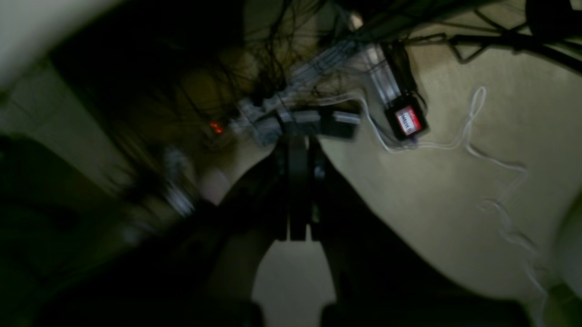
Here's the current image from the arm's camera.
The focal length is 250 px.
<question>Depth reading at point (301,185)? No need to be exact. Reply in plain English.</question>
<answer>Point (301,185) sits 9 centimetres from the camera.</answer>
